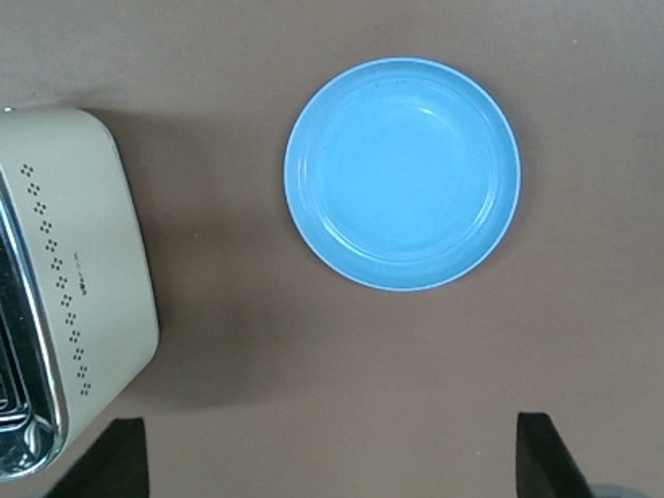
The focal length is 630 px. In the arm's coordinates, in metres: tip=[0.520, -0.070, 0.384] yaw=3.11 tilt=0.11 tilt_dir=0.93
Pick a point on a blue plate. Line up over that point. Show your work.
Blue plate: pixel (400, 157)
Spot straight below the gripper: (393, 183)
Offset right in the picture ~ 0.007 m
Offset up in the picture ~ 0.023 m
Picture right, in the arm's axes = (cos(yaw), sin(yaw)) = (cos(3.11), sin(3.11)) = (-1.000, 0.032)
Picture up, in the arm's axes = (-sin(yaw), cos(yaw)) = (-0.032, -1.000)
Move = offset right * picture right + offset up * picture up = 0.007 * (-1.000, 0.032) + 0.023 * (-0.032, -1.000) = (-0.008, -0.023) m
New position = tip + move = (0.520, -0.070) + (-0.008, -0.023) = (0.512, -0.093) m
Length of the move = sqrt((-0.008)**2 + (-0.023)**2) = 0.024 m
Lined up to begin with (within 0.02 m)? 0.024 >= 0.02, so no
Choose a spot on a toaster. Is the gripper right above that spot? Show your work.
Toaster: pixel (0, 210)
Spot straight below the gripper: (393, 183)
Offset right in the picture ~ -0.238 m
Offset up in the picture ~ 0.014 m, after correcting for the viewing angle (in raw pixels, the point is below the landing spot)
Picture right, in the arm's axes = (cos(yaw), sin(yaw)) = (cos(3.11), sin(3.11)) = (-1.000, 0.032)
Picture up, in the arm's axes = (-sin(yaw), cos(yaw)) = (-0.032, -1.000)
Move = offset right * picture right + offset up * picture up = -0.238 * (-1.000, 0.032) + 0.014 * (-0.032, -1.000) = (0.238, -0.022) m
New position = tip + move = (0.520, -0.070) + (0.238, -0.022) = (0.758, -0.092) m
Length of the move = sqrt(0.238**2 + (-0.022)**2) = 0.239 m
Lined up (within 0.02 m)? 0.239 >= 0.02, so no
